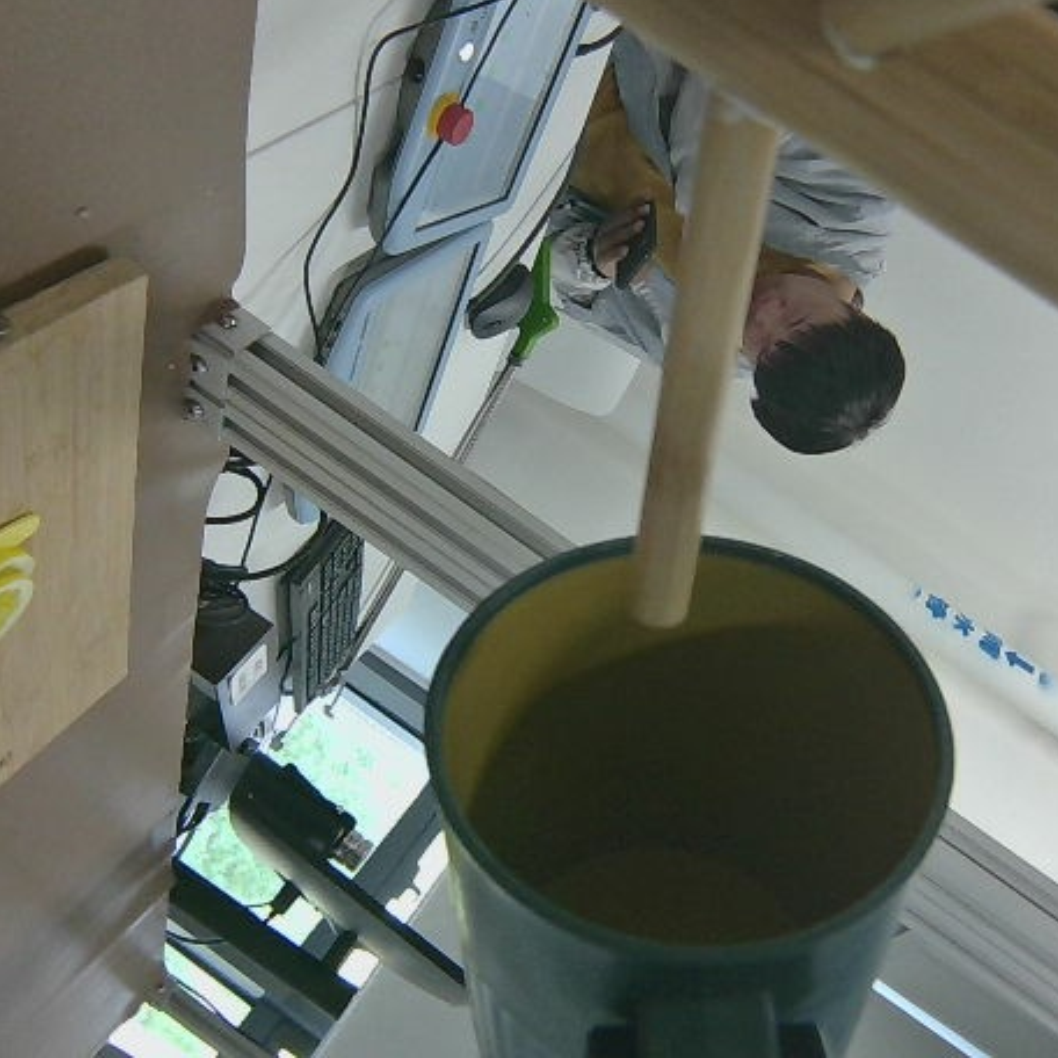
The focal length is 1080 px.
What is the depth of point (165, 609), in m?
0.698
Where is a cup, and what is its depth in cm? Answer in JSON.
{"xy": [690, 813], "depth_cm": 21.2}
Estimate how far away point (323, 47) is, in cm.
66.9
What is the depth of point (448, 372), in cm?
128.0
